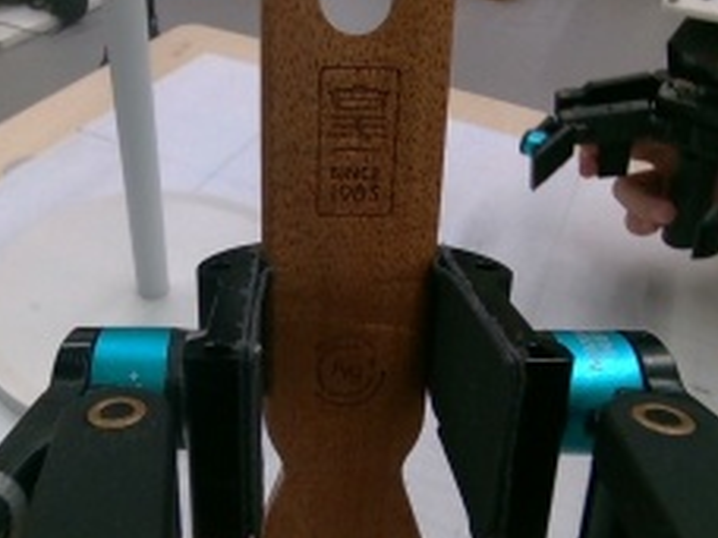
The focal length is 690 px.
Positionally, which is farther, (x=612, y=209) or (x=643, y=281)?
(x=612, y=209)

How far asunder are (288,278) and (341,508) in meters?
0.035

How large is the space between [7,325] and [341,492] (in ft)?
1.066

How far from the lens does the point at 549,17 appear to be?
2.770 meters

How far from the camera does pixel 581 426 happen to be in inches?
3.05

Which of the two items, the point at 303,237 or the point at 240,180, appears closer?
the point at 303,237

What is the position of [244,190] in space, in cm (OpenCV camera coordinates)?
(-8.8, -5.9, 50.8)

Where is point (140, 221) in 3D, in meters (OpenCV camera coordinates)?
(-0.117, -0.025, 0.355)

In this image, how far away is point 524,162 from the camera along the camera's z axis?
0.591 meters

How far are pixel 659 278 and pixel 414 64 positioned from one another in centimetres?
44.2

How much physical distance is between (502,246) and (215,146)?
23.9 cm

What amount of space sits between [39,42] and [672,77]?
7.187 feet

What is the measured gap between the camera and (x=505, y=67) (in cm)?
234.0

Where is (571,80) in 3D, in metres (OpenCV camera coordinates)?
(0.678, -0.613, 2.307)

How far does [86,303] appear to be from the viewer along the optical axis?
0.381m

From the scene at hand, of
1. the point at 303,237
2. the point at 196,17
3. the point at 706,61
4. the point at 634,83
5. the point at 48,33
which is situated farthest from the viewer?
the point at 196,17

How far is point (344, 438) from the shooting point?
0.320ft

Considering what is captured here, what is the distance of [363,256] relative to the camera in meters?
0.094

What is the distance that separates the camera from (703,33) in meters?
0.392

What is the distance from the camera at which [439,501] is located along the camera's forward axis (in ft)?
1.081

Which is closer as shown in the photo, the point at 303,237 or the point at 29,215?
the point at 303,237

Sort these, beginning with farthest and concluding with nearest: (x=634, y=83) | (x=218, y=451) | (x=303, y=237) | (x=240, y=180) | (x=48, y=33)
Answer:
1. (x=48, y=33)
2. (x=240, y=180)
3. (x=634, y=83)
4. (x=303, y=237)
5. (x=218, y=451)

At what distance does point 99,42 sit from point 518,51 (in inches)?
56.22
